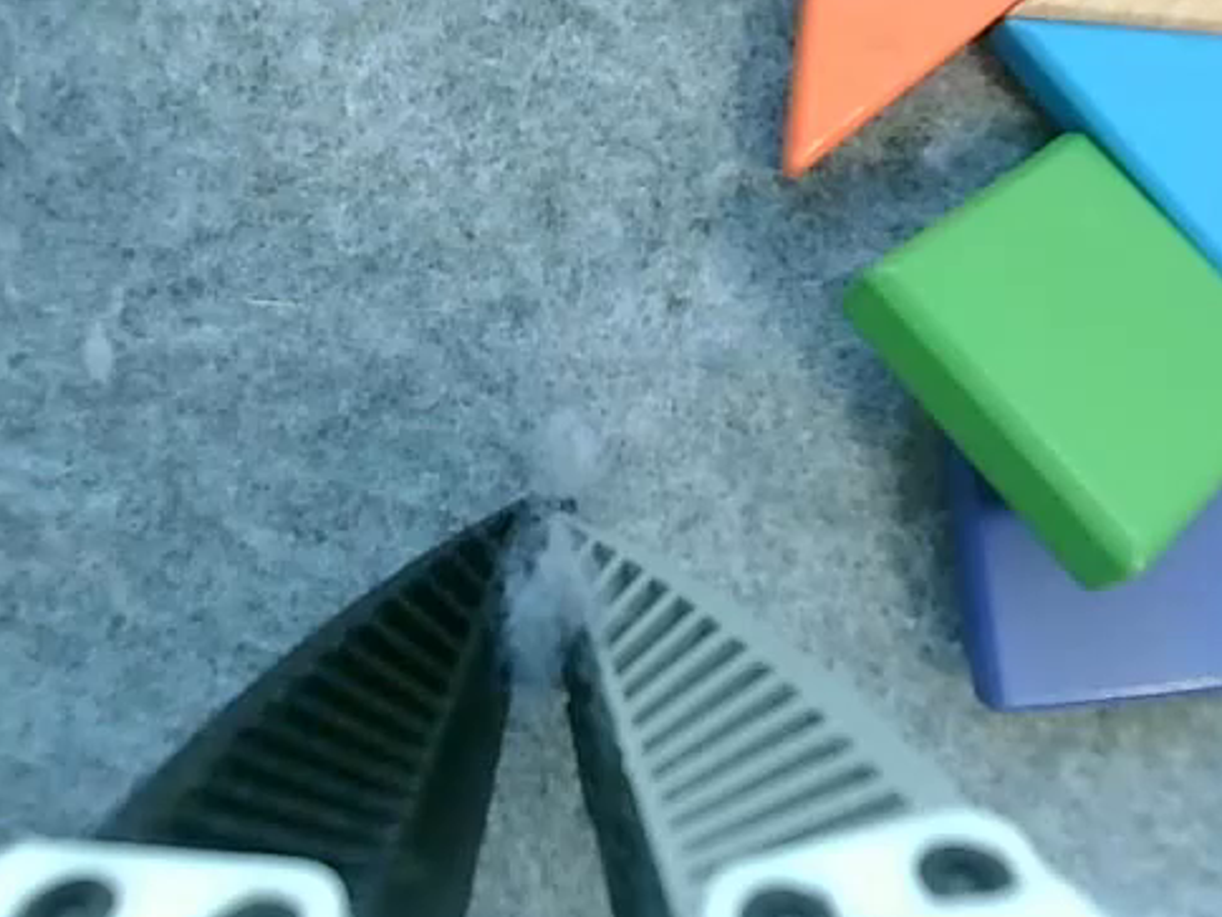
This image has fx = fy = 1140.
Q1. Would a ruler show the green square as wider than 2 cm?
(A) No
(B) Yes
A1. B

